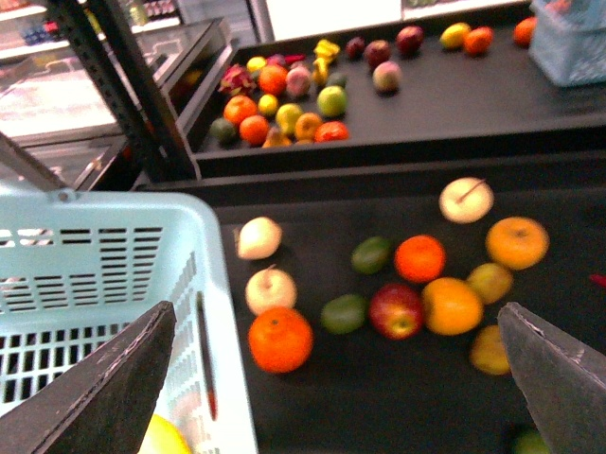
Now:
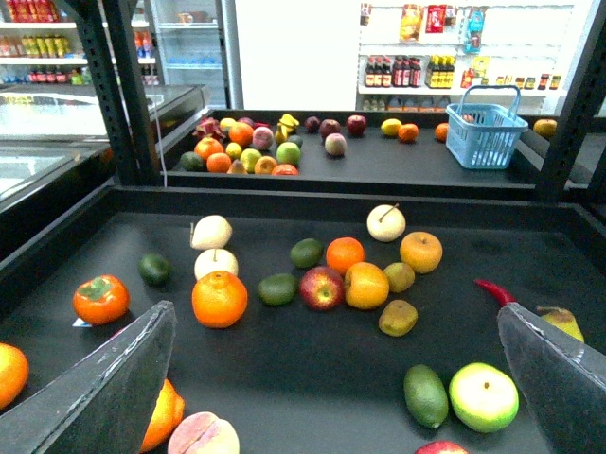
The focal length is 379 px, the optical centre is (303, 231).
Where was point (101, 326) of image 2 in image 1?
hidden
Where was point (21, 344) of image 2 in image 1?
hidden
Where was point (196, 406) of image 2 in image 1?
out of view
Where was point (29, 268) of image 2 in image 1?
hidden
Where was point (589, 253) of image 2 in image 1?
out of view
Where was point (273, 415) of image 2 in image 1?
out of view
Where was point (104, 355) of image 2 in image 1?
on the gripper
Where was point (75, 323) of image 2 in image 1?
hidden
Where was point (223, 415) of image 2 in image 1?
out of view
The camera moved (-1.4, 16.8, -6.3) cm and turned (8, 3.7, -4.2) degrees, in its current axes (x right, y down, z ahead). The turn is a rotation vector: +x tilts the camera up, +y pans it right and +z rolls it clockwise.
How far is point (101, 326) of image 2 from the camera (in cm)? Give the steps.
In image 1: hidden, so can't triangulate
Estimated depth ≈ 68.0 cm
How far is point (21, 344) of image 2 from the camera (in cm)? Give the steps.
In image 1: hidden, so can't triangulate
Estimated depth ≈ 64.7 cm
